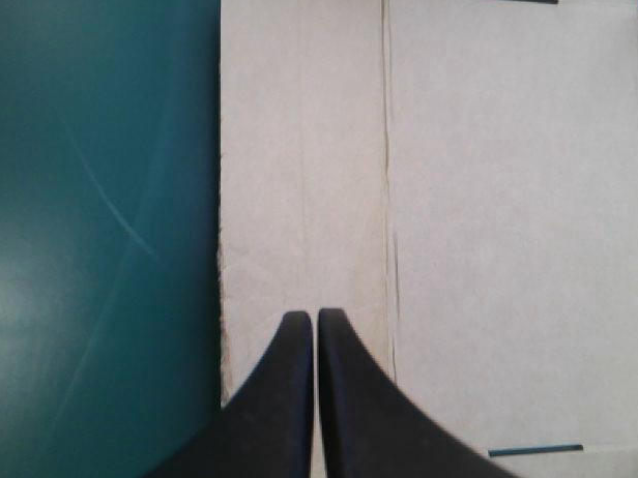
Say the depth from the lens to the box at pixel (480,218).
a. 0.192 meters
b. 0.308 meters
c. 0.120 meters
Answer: b.
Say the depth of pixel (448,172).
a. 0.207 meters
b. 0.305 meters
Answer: b.
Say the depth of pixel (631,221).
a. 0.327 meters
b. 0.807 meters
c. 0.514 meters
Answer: a.
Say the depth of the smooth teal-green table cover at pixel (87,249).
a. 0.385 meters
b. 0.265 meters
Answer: b.
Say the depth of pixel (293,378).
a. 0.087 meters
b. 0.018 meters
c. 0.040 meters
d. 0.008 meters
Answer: a.
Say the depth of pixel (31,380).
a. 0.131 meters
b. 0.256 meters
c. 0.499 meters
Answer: b.
